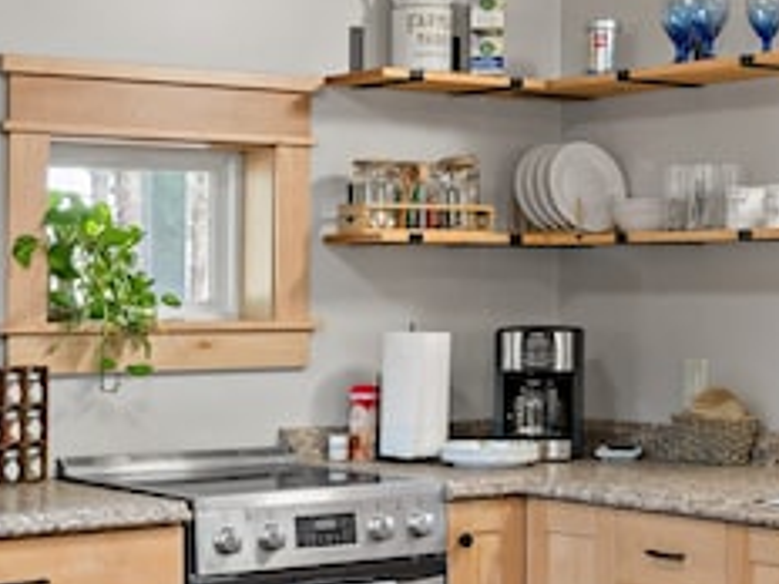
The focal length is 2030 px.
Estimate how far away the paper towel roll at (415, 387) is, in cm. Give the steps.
Endpoints: (416, 330), (413, 461)
Actual span ≈ 30.6 cm
Span in pixels = sqrt((416 - 413)^2 + (461 - 330)^2) = 131 px
Depth = focal length * actual span / span in pixels = 2030 * 30.6 / 131 = 474.2 cm
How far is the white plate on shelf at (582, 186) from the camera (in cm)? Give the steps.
Endpoints: (587, 141), (587, 232)
Actual span ≈ 22.5 cm
Span in pixels = 232 - 141 = 91 px
Depth = focal length * actual span / span in pixels = 2030 * 22.5 / 91 = 501.9 cm
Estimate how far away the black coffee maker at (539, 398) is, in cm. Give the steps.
Endpoints: (571, 326), (571, 456)
Actual span ≈ 31.4 cm
Span in pixels = 456 - 326 = 130 px
Depth = focal length * actual span / span in pixels = 2030 * 31.4 / 130 = 490.3 cm
